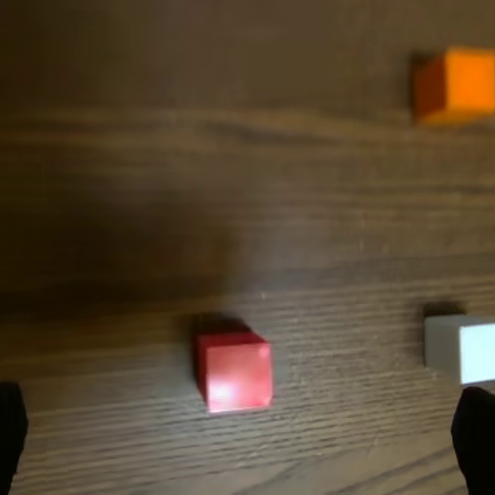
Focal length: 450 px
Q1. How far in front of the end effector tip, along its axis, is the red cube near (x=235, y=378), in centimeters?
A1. 6.1 centimeters

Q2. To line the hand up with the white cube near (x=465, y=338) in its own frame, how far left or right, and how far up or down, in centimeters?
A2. right 9.6 centimeters, then down 4.9 centimeters

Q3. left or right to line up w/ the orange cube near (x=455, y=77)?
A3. right

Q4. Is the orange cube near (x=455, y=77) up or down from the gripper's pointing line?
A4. up

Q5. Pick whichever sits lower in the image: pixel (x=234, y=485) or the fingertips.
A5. pixel (x=234, y=485)

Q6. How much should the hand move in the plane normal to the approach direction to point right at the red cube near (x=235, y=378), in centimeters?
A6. left 0.3 centimeters, then down 4.7 centimeters

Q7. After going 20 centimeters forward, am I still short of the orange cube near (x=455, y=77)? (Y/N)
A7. N

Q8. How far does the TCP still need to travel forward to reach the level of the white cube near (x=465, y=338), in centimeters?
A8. 9.3 centimeters

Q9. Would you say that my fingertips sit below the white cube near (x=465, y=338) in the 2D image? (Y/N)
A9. Y

